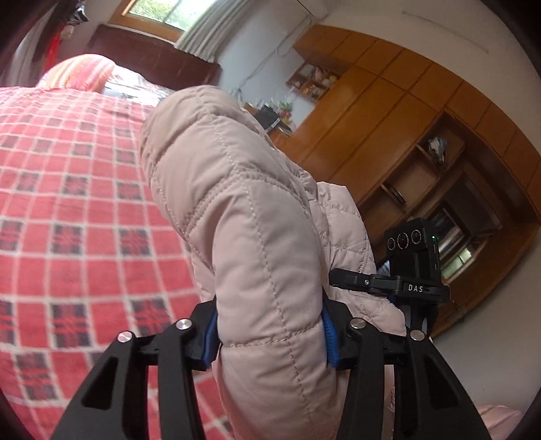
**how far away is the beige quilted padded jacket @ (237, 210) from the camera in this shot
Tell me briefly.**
3.5 in or so.

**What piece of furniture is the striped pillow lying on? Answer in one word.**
Bed

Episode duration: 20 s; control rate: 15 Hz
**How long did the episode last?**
The episode lasted 20 s.

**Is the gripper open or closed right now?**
Partly open, around fabric

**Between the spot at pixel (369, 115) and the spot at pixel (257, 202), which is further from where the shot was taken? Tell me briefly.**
The spot at pixel (369, 115), it's more distant.

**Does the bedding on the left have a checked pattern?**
Yes, the bedding on the left is checked.

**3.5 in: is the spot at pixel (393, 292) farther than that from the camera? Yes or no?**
yes

